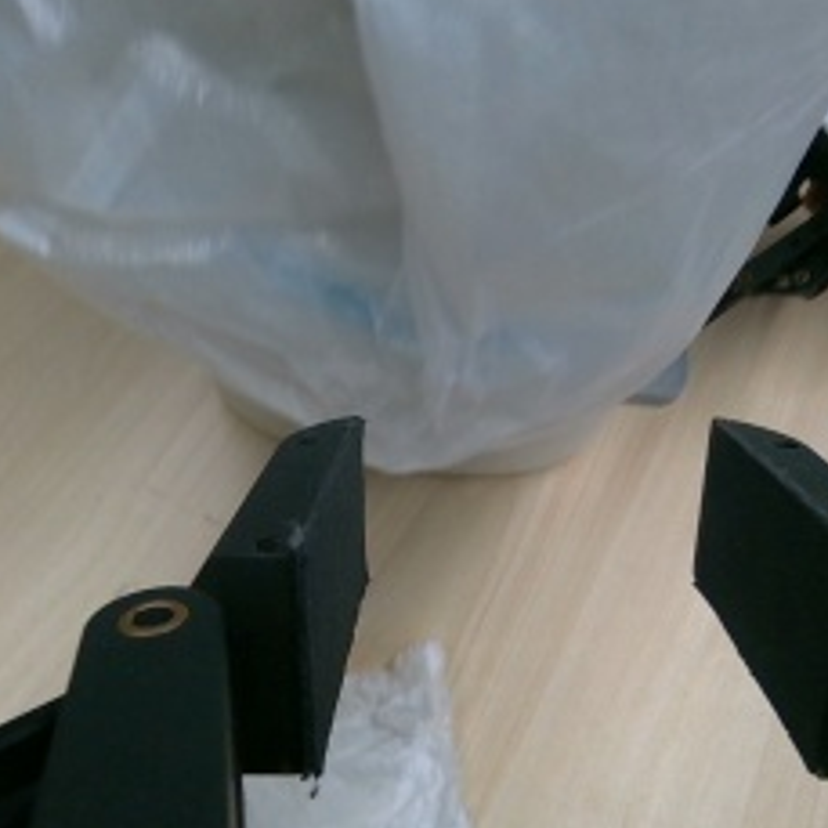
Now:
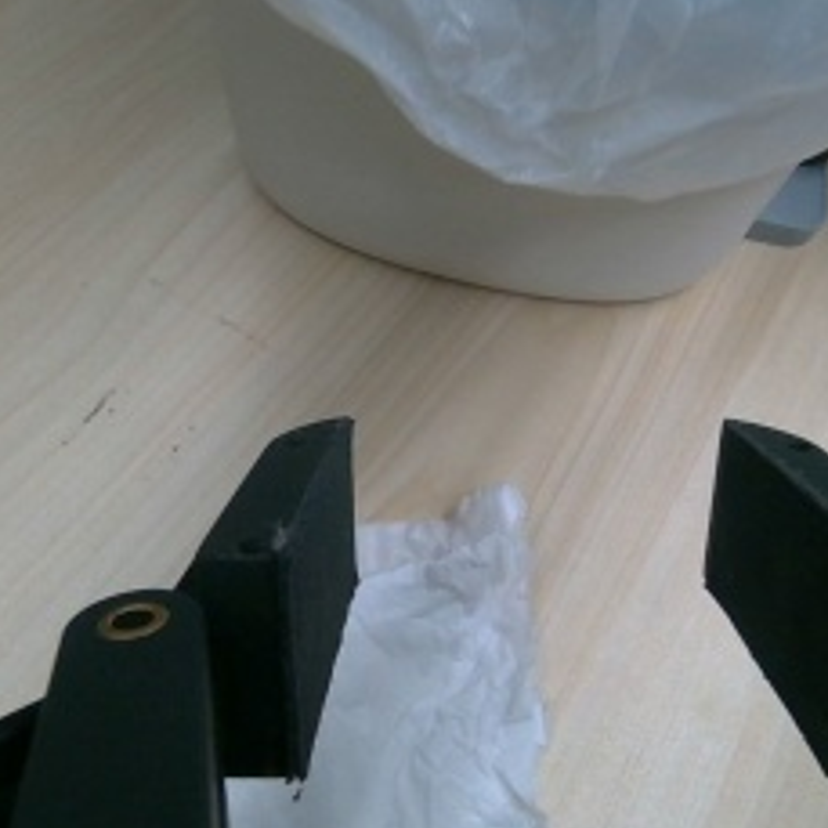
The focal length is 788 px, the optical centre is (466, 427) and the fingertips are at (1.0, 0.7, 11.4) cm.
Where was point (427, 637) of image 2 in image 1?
[376, 766]
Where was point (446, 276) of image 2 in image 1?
[380, 465]
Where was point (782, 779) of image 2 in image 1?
out of view
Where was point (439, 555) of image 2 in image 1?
[381, 702]
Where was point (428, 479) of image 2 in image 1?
[373, 636]
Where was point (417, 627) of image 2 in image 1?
[367, 760]
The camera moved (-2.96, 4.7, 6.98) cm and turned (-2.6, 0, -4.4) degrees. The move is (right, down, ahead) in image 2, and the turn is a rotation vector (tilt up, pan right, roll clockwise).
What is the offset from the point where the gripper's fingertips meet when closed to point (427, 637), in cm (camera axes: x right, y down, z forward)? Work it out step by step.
Same point in image 1: (376, 766)
Lens distortion: small
With the camera's turn undone = (376, 766) rotated by (2.6, 0, 4.4) degrees = (354, 717)
Disparity in y = 717 − 637 = 80 px
Pixels from centre = 717 − 427 = 290 px
Depth = (focal length × move down − pixels from centre × move ahead) ÷ disparity = (788 × 4.7 − 290 × 6.98) ÷ 80 = (3703.6 − 2024.2) ÷ 80 = 1679.4 ÷ 80 = 21.0 cm
Right of the camera = (x − centre x) × depth ÷ focal length = (427 − 466) × 21.0 ÷ 788 = -1.0 cm
Down from the camera = (y − centre y) × depth ÷ focal length = (637 − 427) × 21.0 ÷ 788 = 5.6 cm
From the fingertips = (right, down, depth) − fingertips = (-1.0, 5.6, 21.0) − (1.0, 0.7, 11.4) = (-2.0, 4.9, 9.6) cm
Would the fingertips close on that exact spot? no
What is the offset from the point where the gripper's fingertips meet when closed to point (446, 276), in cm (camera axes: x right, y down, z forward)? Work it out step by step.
Same point in image 1: (380, 465)
Lens distortion: small
With the camera's turn undone = (380, 465) rotated by (2.6, 0, 4.4) degrees = (379, 423)
Disparity in y = 423 − 276 = 147 px
Pixels from centre = 423 − 427 = -4 px
Depth = (focal length × move down − pixels from centre × move ahead) ÷ disparity = (788 × 4.7 − (-4) × 6.98) ÷ 147 = (3703.6 − (-27.92)) ÷ 147 = 3731.52 ÷ 147 = 25.4 cm
Right of the camera = (x − centre x) × depth ÷ focal length = (446 − 466) × 25.4 ÷ 788 = -0.6 cm
Down from the camera = (y − centre y) × depth ÷ focal length = (276 − 427) × 25.4 ÷ 788 = -4.9 cm
From the fingertips = (right, down, depth) − fingertips = (-0.6, -4.9, 25.4) − (1.0, 0.7, 11.4) = (-1.6, -5.6, 14.0) cm
Would the fingertips close on that exact spot? no
